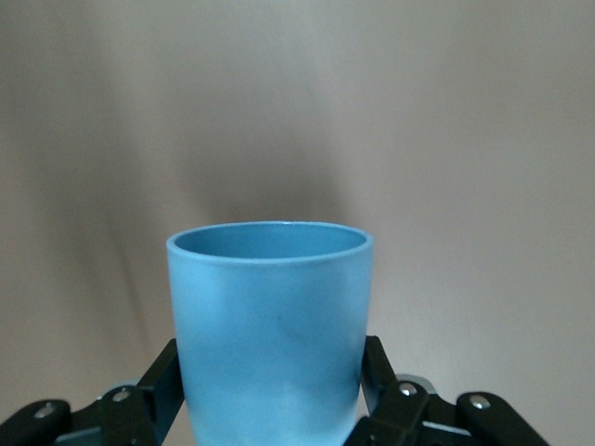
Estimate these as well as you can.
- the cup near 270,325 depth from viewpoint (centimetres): 12.2
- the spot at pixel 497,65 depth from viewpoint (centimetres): 29.6
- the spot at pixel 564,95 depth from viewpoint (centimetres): 28.8
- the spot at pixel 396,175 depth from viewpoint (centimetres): 29.8
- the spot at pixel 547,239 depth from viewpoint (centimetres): 28.1
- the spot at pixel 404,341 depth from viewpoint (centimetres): 28.7
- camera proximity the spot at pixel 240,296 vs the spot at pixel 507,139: spot at pixel 240,296
